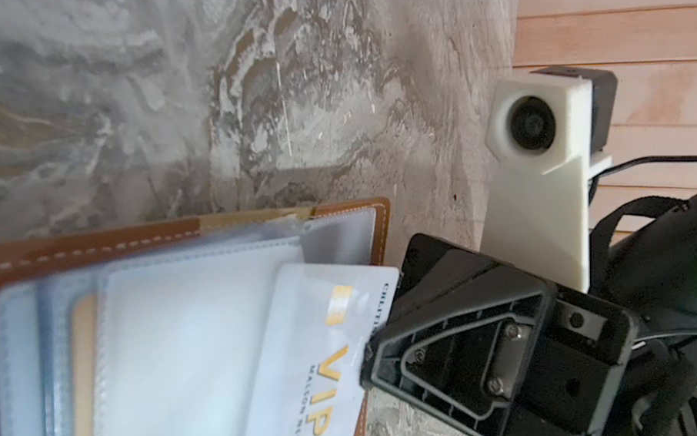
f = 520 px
### i need the depth for point (187, 414)
Measure in cm. A rough figure will do.
The depth is 11cm.

### Need to know if point (143, 394) is further from the camera than point (267, 275).
No.

### What distance is point (51, 145) from the camera at? Measure in cm. A rough figure will do.
Close to 9cm.

### Do you think point (648, 44) or point (502, 301) is closer to the camera?
I'd say point (502, 301).

